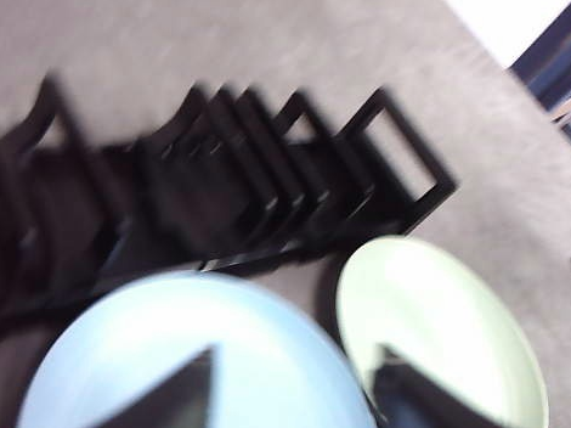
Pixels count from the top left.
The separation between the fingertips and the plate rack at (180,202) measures 26.6 cm.
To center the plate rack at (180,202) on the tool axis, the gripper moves 8.0 cm to the left and 3.0 cm down.
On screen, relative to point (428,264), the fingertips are lower.
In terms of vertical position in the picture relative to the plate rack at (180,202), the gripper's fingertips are further down.
